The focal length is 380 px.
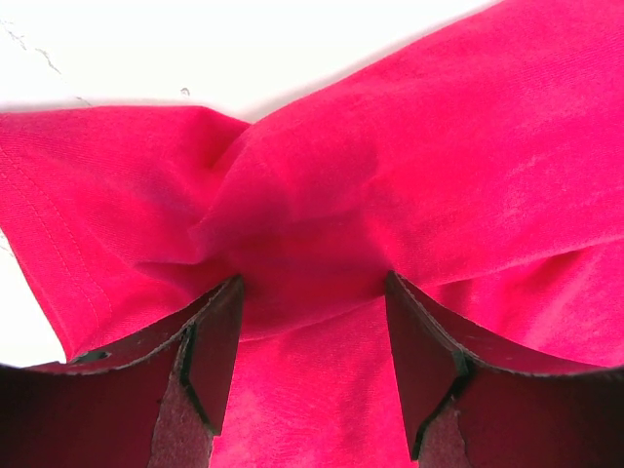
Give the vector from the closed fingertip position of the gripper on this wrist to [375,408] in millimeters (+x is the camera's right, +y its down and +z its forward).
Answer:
(28, 59, 21)

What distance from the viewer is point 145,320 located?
0.15m

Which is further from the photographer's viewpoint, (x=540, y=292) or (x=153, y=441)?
(x=540, y=292)

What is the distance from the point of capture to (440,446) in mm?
85

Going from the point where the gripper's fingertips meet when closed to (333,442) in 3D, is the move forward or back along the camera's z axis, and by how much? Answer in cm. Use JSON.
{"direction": "forward", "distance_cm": 2.8}

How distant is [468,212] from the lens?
5.42 inches

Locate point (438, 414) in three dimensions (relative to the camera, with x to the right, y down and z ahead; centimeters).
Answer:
(2.7, 4.1, 8.6)

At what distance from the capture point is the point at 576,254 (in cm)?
14.9

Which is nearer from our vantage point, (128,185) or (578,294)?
(128,185)

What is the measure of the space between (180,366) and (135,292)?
80 mm

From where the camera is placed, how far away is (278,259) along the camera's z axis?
14.3cm

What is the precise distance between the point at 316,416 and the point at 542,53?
6.51 inches

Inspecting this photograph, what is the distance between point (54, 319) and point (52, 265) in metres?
0.02

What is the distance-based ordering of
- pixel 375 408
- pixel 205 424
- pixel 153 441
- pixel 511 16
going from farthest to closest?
pixel 375 408
pixel 511 16
pixel 205 424
pixel 153 441

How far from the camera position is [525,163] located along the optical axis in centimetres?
13.3

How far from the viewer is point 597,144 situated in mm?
133

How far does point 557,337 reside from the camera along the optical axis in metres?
0.17

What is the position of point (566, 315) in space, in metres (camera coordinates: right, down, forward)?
(0.107, 0.034, 0.161)

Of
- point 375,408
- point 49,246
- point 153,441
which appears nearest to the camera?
point 153,441

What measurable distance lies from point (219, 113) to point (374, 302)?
93 mm

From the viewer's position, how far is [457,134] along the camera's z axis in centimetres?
12.6

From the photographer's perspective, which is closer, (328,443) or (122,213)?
(122,213)

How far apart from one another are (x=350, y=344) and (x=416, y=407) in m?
0.06

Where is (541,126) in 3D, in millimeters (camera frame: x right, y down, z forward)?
(76, -37, 128)

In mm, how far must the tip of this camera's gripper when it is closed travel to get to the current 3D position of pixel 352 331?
28

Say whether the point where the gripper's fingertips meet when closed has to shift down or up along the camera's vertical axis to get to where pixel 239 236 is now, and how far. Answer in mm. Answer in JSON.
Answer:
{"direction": "up", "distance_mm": 18}

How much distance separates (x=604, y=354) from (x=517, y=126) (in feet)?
0.38
